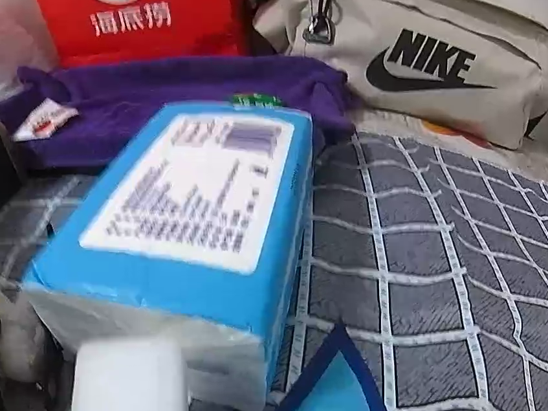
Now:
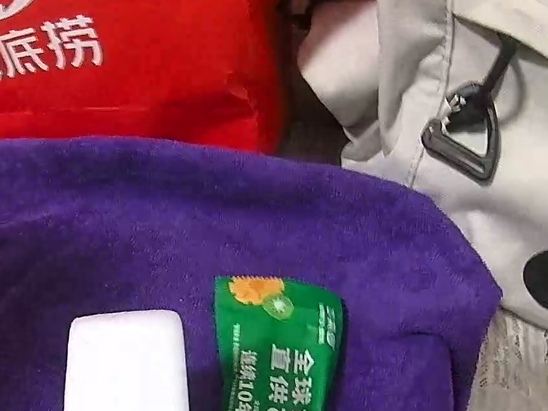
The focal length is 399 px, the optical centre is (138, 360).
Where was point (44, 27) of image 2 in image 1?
[145, 7]
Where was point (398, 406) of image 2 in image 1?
[308, 102]
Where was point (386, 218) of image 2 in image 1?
[294, 67]
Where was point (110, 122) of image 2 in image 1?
[170, 51]
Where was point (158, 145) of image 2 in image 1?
[194, 58]
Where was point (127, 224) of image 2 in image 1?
[181, 89]
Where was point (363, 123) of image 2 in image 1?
[283, 45]
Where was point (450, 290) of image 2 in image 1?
[321, 75]
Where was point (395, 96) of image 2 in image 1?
[292, 27]
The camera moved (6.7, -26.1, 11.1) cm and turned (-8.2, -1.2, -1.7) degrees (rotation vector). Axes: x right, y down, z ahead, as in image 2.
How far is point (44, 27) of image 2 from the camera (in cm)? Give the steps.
Match in image 1: (145, 7)
Lens distortion: too large to triangulate
Depth by eye ≈ 13.1 cm
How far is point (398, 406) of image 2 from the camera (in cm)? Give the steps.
Match in image 1: (308, 102)
Lens distortion: too large to triangulate
Depth by eye ≈ 11.1 cm
